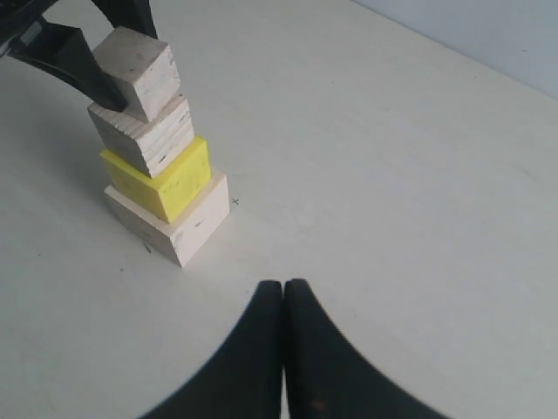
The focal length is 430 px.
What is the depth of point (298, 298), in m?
0.103
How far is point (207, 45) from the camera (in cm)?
61.4
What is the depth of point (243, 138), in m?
0.537
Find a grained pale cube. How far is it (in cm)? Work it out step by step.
Pixel: (138, 61)
Endpoints: (116, 84), (172, 53)
Span in the image = sqrt((172 - 116)^2 + (84 - 53)^2) = 64 px
Real span: about 4.3 cm
Distance = focal length * real span / span in the image = 430 * 4.3 / 64 = 28.9 cm
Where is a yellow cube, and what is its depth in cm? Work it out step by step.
Pixel: (166, 194)
Endpoints: (117, 188), (210, 175)
Span in the image = sqrt((210 - 117)^2 + (188 - 175)^2) = 94 px
Real span: about 8.2 cm
Distance = focal length * real span / span in the image = 430 * 8.2 / 94 = 37.5 cm
